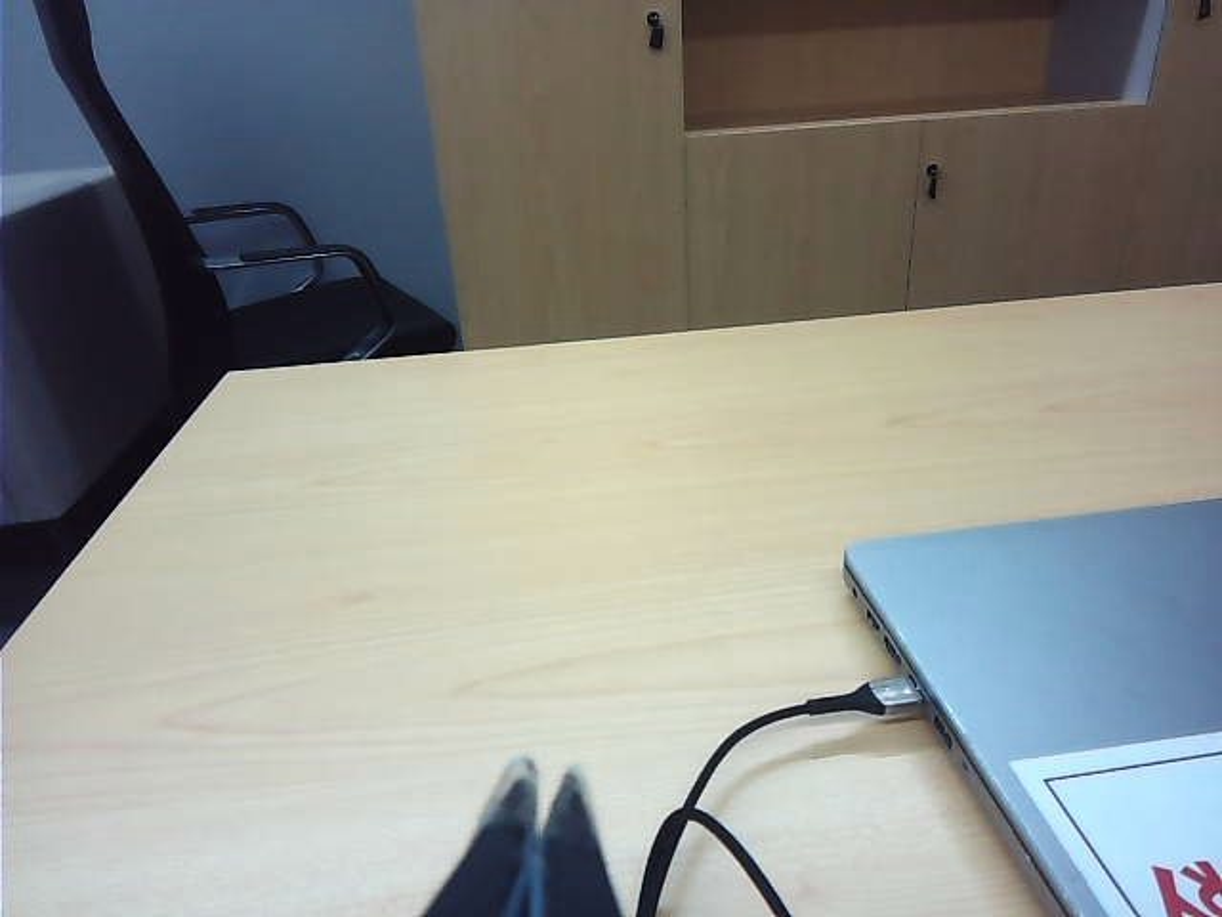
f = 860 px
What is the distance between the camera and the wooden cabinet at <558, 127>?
It's 175.4 centimetres away.

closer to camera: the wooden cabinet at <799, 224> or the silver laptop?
The silver laptop, I think.

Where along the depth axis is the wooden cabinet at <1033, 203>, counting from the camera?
Maybe 194.6 centimetres.

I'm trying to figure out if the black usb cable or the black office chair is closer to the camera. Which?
Pretty sure it's the black usb cable.

